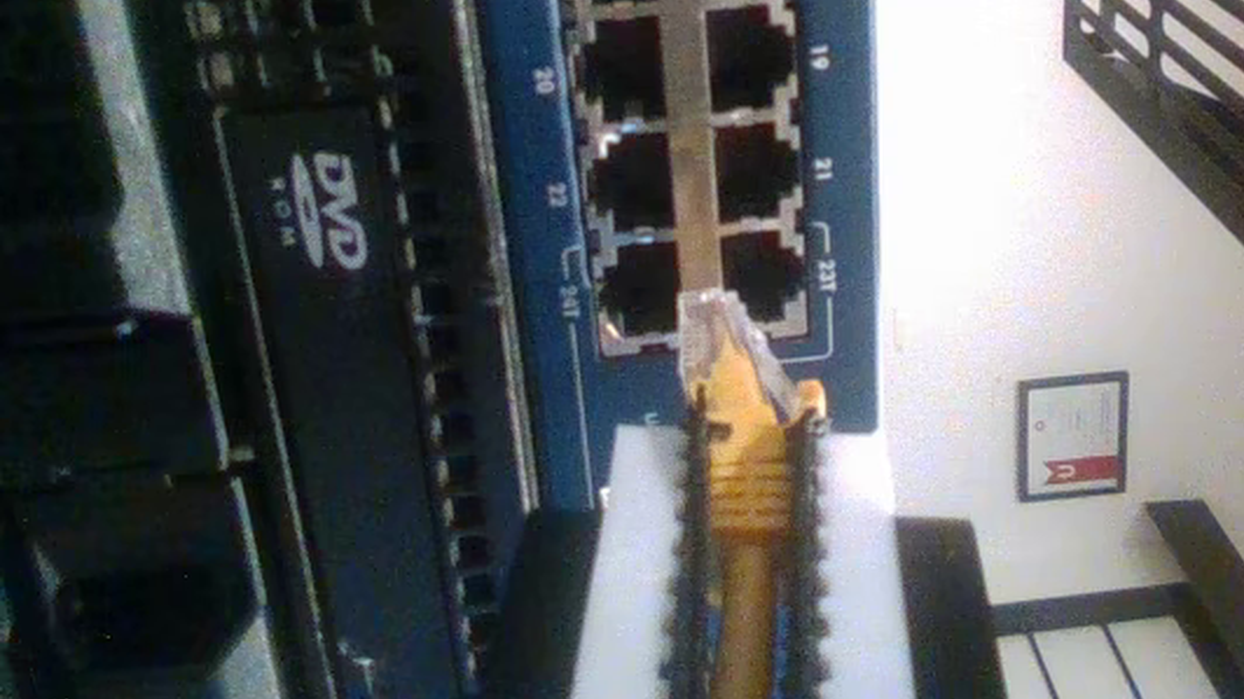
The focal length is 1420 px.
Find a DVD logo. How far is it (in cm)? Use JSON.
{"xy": [323, 192], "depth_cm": 14.8}
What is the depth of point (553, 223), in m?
0.164
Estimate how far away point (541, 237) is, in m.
0.165
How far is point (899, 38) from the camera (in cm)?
295.5
